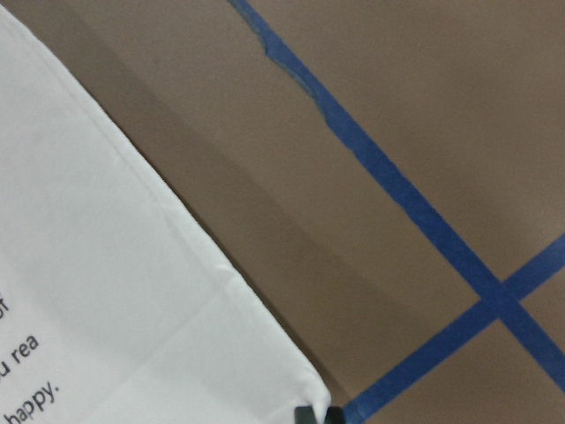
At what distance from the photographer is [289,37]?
6.98 inches

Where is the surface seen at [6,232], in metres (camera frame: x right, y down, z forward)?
(-0.135, 0.011, 0.198)

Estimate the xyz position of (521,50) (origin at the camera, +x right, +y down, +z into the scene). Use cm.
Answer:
(9.5, -6.4, 16.2)

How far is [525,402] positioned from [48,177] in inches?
9.12

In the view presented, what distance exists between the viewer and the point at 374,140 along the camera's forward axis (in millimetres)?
172

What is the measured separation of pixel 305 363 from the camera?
0.549 feet

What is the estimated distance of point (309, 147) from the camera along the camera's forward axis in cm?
17.6

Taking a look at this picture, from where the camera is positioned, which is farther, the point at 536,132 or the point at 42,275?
the point at 42,275

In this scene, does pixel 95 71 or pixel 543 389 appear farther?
pixel 95 71

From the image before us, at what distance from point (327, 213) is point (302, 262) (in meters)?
0.02

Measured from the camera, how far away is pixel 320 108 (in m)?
0.18

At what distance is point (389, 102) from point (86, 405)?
194 millimetres

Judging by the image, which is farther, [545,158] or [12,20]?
[12,20]

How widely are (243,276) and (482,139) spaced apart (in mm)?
116

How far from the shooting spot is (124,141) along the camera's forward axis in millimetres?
188

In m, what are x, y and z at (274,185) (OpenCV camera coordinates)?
(-0.004, -0.011, 0.179)

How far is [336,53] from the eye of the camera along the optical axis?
174 mm

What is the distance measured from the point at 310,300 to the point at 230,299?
0.04 meters

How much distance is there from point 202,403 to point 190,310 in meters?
0.04

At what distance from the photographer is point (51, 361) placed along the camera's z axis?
0.19 metres

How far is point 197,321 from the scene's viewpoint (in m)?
0.18
